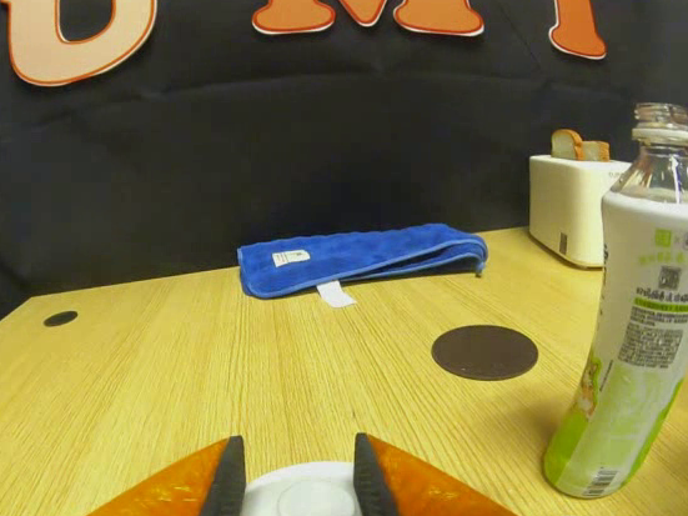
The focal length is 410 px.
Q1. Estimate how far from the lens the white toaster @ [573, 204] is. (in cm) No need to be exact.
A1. 46

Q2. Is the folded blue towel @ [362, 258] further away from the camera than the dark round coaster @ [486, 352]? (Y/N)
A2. Y.

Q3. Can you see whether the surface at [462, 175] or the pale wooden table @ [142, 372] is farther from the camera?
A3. surface at [462, 175]

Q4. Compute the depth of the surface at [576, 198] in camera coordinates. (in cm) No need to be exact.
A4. 46

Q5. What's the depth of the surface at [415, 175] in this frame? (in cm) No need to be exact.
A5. 60

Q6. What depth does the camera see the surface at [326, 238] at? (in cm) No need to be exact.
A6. 63

